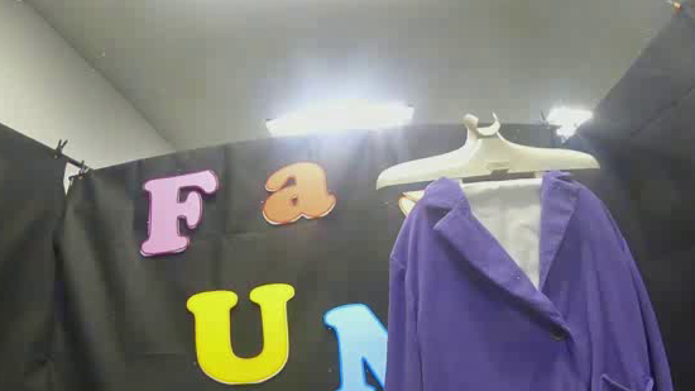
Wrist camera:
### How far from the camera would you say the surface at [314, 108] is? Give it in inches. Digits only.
128.1

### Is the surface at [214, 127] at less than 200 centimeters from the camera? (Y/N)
N

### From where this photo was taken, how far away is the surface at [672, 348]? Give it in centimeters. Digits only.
78.3

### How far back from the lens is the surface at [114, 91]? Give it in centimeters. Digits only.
233.6

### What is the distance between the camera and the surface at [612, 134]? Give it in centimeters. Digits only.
124.6

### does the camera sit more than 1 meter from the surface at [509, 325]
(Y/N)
N

